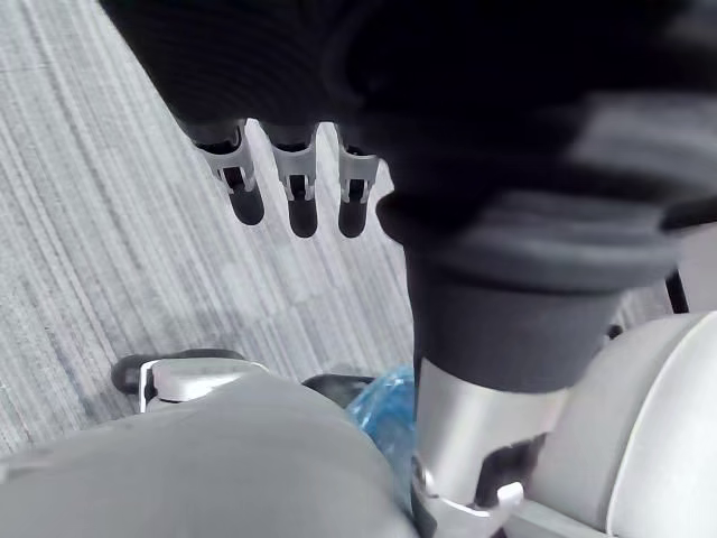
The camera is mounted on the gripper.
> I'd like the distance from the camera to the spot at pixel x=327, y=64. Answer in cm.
5.7 centimetres.
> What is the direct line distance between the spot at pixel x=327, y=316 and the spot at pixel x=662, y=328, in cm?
70.1 centimetres.
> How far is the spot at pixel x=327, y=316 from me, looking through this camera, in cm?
59.9 centimetres.
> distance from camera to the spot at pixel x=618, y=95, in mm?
41 millimetres.
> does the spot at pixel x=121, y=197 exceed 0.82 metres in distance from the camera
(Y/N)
N.
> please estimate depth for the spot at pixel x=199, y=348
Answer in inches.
19.6 inches.
